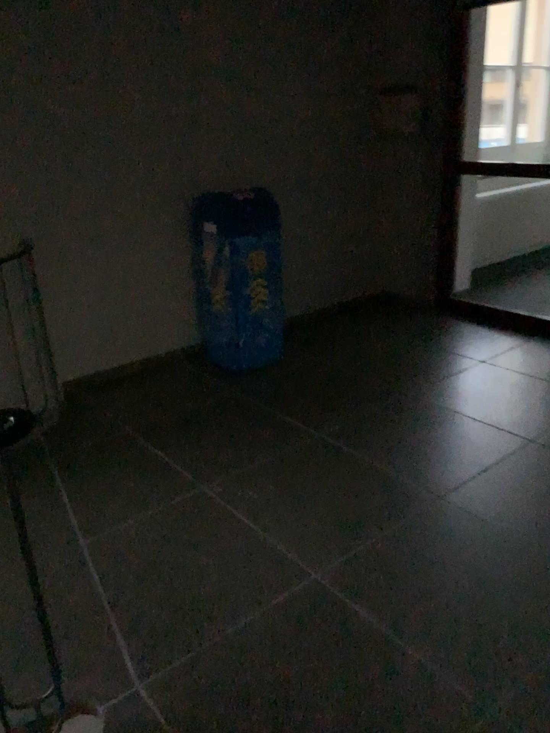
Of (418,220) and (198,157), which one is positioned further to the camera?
(418,220)

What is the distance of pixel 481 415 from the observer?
3.12m

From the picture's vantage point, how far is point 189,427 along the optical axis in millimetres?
3170

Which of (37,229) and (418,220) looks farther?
(418,220)

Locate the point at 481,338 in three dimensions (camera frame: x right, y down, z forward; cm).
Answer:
(140, -14, 413)

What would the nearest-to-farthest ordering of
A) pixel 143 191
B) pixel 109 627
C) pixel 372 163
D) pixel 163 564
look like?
pixel 109 627 < pixel 163 564 < pixel 143 191 < pixel 372 163

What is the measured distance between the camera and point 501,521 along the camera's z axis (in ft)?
7.59

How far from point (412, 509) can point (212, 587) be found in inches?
33.3

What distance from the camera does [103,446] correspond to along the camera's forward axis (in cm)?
302

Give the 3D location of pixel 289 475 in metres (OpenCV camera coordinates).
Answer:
(0.07, 0.51, 2.70)

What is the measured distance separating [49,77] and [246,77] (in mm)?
1277

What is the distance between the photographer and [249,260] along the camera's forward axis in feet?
11.8

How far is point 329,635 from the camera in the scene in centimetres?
186

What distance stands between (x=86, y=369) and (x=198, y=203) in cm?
122

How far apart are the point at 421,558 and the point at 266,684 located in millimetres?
722

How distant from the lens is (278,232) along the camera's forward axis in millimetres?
4211

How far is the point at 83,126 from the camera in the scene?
3.35m

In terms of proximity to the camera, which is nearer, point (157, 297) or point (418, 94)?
point (157, 297)

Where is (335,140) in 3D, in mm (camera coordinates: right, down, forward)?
(450, -1601, 4504)

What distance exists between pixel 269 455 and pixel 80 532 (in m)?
0.91

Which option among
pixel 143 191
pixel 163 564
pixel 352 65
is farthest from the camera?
pixel 352 65

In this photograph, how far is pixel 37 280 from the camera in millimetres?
3410

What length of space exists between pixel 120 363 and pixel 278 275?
115 cm
